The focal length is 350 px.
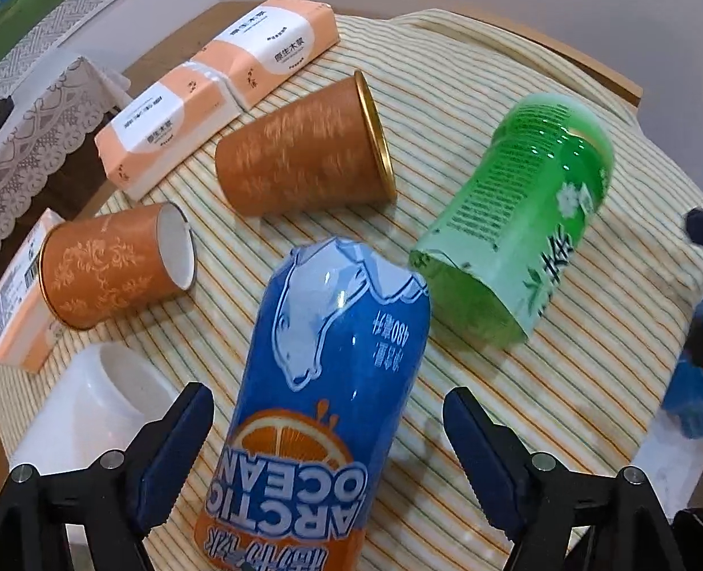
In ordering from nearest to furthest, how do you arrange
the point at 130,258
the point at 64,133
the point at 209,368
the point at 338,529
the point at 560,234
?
the point at 338,529 → the point at 560,234 → the point at 130,258 → the point at 209,368 → the point at 64,133

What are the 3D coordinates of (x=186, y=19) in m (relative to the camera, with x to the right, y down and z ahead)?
(-0.725, -1.235, 1.124)

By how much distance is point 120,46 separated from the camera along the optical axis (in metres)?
0.977

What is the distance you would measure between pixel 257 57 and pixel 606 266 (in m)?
0.279

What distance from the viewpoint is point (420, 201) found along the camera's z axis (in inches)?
7.63

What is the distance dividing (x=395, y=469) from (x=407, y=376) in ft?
0.197

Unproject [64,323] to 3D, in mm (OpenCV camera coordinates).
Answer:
(-168, 22, 154)

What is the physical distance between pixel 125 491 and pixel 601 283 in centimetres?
22.0

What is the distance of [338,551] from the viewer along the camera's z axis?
91mm

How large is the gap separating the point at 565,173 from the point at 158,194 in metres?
0.264

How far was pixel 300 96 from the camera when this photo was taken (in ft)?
0.824

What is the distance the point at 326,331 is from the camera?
10.5 centimetres

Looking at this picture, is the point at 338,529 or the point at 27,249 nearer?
the point at 338,529

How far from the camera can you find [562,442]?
13.3 centimetres

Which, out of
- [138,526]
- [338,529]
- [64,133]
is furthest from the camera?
[64,133]

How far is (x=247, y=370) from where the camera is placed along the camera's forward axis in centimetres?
11.4

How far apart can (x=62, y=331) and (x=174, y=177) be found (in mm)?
152

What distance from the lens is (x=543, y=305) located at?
0.118 metres

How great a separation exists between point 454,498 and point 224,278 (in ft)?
0.559

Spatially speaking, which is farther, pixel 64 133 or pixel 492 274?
pixel 64 133

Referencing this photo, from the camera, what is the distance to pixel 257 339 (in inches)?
4.58

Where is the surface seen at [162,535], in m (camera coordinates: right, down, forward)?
(-0.105, 0.144, 0.140)

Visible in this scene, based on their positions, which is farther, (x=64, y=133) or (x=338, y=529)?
(x=64, y=133)
